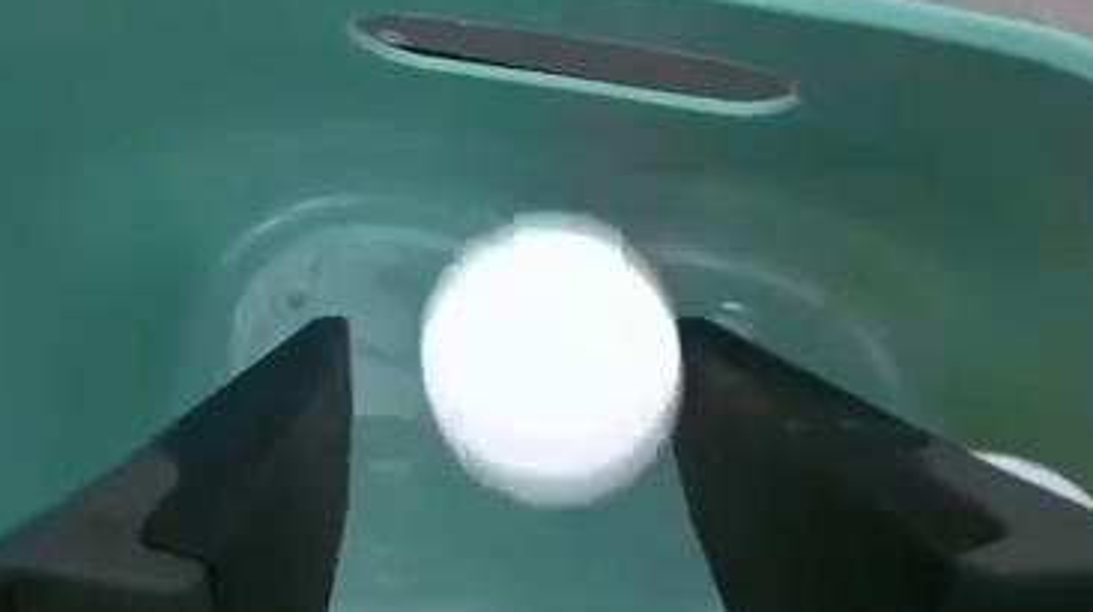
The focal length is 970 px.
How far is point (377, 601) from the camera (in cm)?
15.5
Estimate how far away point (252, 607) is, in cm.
6.8
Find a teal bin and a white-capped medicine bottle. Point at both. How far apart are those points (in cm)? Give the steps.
Teal bin: at (1, 162), depth ~ 11.4 cm
White-capped medicine bottle: at (553, 362), depth ~ 9.6 cm
Difference in the image plane ~ 6.6 cm
Depth difference = 11.4 - 9.6 = 1.8 cm
Straight-line distance = sqrt(difference in the image plane**2 + depth difference**2) = sqrt(6.6**2 + 1.8**2) = 6.8 cm
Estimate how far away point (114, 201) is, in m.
0.13
